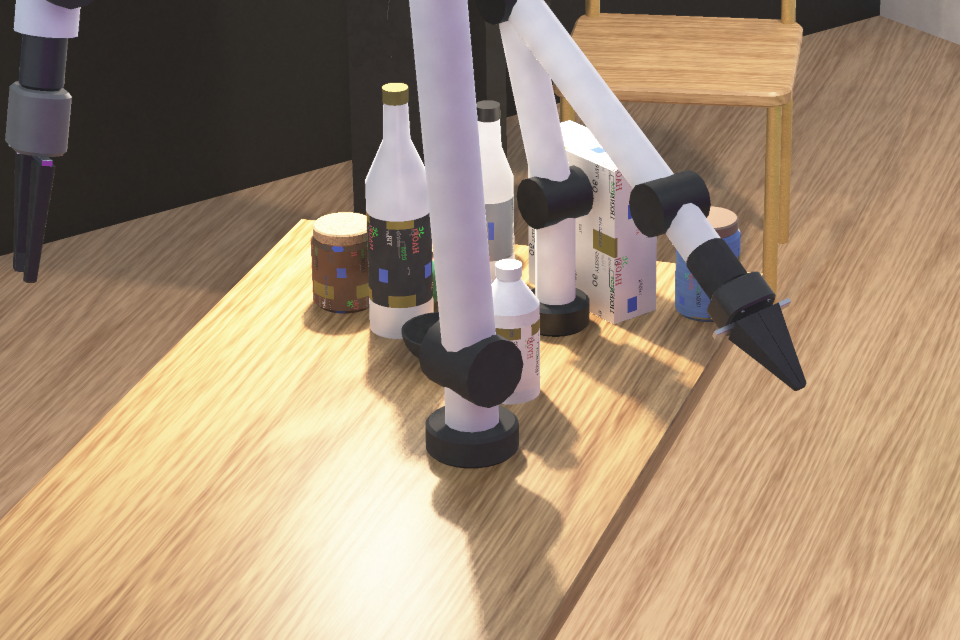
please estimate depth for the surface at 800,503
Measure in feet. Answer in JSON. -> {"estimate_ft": 16.4}
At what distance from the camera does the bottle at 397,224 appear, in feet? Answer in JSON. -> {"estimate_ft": 11.4}
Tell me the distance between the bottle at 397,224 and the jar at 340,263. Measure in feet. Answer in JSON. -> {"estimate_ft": 0.4}
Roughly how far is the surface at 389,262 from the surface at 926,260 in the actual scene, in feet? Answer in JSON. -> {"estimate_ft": 8.5}
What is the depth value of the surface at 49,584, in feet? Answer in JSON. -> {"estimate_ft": 9.9}
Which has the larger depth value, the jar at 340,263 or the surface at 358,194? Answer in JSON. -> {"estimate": "surface at 358,194"}
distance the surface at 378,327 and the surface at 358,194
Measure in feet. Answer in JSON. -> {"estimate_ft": 6.9}
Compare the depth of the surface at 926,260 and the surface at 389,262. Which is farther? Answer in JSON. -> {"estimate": "surface at 926,260"}
